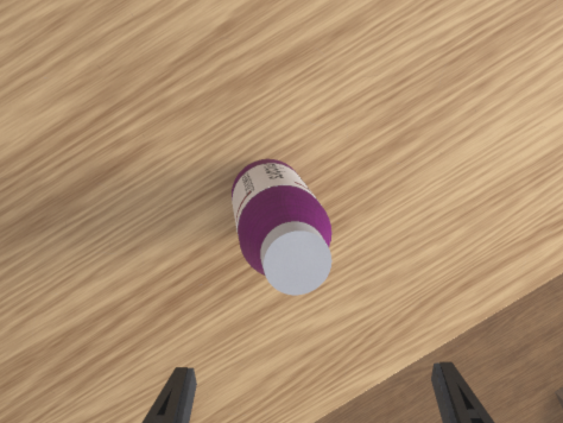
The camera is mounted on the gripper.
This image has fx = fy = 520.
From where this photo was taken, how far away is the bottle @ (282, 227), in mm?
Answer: 229mm or so.
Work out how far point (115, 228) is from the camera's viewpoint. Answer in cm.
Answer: It's about 33.1cm away.
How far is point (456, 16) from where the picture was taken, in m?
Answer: Approximately 0.322m.
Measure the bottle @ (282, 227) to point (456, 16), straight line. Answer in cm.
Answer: approx 19.0cm
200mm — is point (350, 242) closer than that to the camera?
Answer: no
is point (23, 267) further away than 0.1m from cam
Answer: yes
